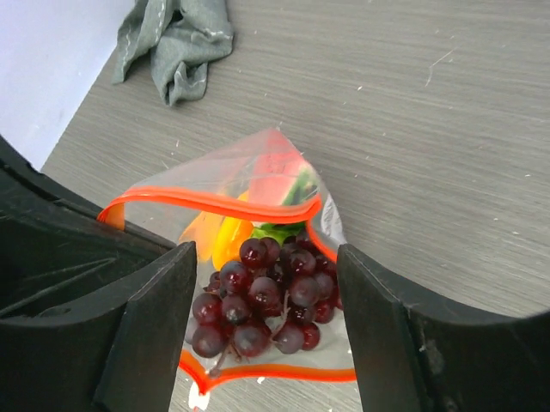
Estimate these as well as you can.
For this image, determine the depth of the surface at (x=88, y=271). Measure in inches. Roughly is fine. 6 in
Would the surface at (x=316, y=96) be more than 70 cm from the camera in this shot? no
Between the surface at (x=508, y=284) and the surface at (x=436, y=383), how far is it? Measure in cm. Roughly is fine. 33 cm
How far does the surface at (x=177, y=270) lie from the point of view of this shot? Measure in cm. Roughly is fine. 12 cm
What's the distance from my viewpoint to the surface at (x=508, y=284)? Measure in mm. 326 mm
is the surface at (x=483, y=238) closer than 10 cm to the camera no
